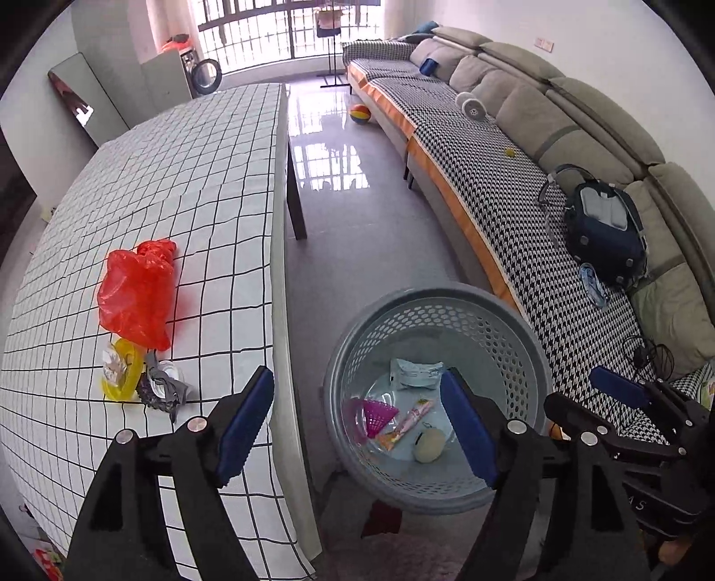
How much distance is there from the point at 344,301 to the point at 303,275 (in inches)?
8.81

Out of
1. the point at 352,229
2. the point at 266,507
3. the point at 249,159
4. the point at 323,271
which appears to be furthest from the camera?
the point at 352,229

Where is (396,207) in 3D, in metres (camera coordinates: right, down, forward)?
(0.210, -0.497, 1.410)

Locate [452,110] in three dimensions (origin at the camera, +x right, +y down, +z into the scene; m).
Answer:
(0.514, -1.026, 1.162)

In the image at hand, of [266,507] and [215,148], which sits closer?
[266,507]

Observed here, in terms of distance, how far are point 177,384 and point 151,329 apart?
0.066 m

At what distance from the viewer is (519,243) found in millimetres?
695

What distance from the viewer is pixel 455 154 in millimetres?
902

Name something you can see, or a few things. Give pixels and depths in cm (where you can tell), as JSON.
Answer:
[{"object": "yellow wrapper", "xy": [121, 369]}, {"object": "grey scrap", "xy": [172, 388], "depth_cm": 21.0}, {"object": "bench", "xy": [188, 188], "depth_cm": 38.0}, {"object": "red bag", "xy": [136, 293], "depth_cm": 21.1}]

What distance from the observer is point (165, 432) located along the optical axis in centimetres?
20.4

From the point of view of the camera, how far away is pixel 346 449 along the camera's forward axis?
23.3 cm

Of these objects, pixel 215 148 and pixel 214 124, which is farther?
pixel 214 124

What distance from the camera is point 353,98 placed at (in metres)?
2.218

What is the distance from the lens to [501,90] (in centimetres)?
105.2

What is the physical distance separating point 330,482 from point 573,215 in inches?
47.82

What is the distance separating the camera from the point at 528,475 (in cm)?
5.3

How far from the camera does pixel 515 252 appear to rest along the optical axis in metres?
0.685

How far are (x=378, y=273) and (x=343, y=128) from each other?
141.7 cm
